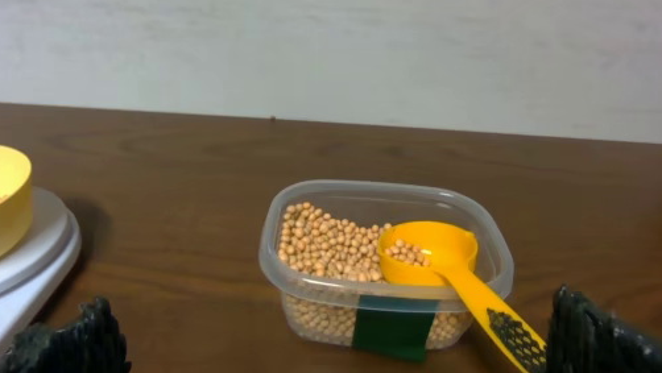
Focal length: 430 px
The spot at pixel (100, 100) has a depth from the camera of 59.4 centimeters.
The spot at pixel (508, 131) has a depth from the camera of 63.1 centimeters.
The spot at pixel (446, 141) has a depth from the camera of 58.9 centimeters.
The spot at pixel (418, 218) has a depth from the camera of 33.3 centimeters.
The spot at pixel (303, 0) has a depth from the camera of 53.5 centimeters.
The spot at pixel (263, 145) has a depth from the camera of 54.0 centimeters.
